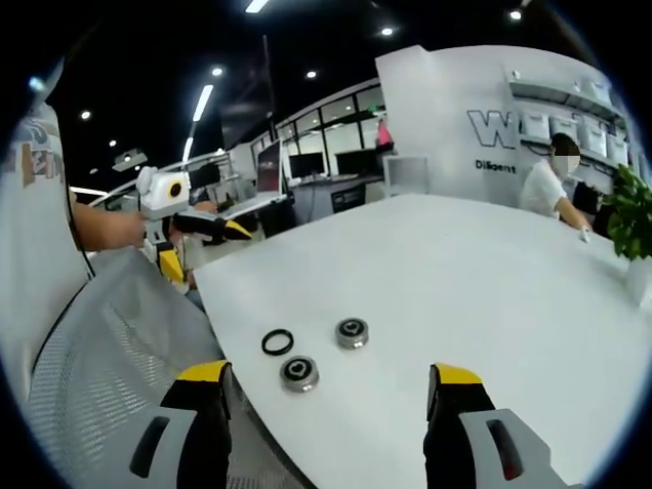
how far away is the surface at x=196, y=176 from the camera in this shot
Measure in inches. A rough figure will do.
111 inches
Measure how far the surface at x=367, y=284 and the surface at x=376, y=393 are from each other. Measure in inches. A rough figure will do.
8 inches
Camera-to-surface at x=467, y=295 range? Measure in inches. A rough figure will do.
12 inches
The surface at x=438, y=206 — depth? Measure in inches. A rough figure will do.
33 inches
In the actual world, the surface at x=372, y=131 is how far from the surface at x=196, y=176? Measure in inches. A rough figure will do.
114 inches
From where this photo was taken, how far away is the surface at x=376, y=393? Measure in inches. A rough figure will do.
7 inches
